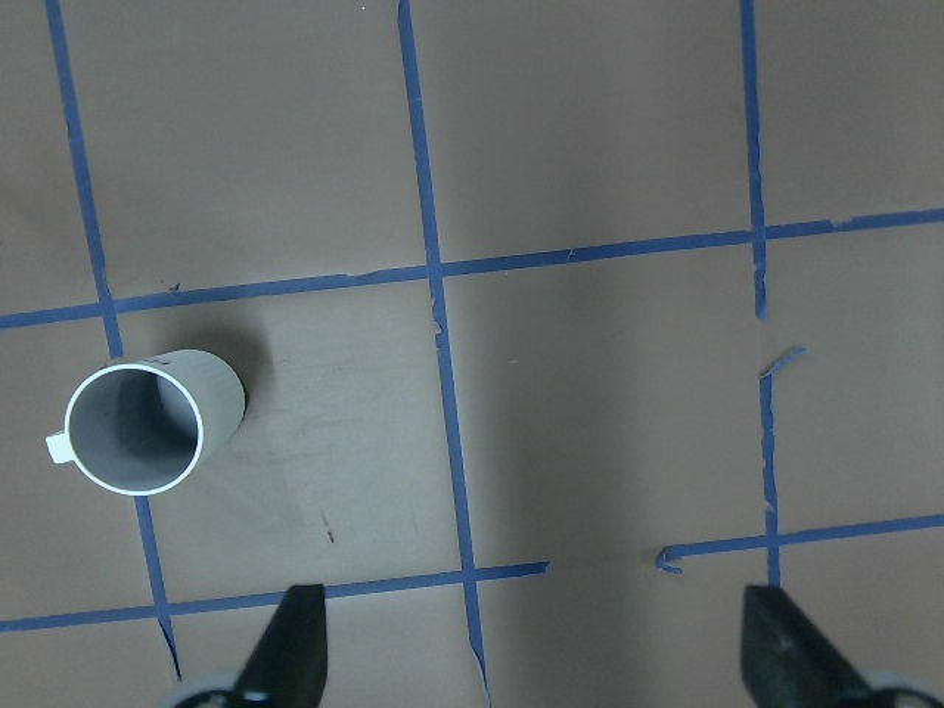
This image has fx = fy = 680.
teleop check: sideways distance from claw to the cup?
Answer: Maybe 25.8 centimeters to the left.
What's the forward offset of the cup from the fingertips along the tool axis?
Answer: The cup is 33.9 centimeters ahead.
